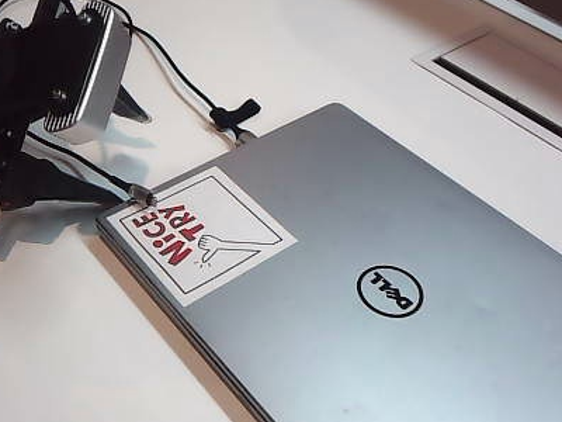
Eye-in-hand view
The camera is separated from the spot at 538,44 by 0.67 m.
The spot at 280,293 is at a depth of 0.39 m.
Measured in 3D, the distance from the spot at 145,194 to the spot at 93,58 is 0.12 m.
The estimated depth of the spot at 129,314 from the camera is 0.39 m.
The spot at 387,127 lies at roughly 0.55 m from the camera.
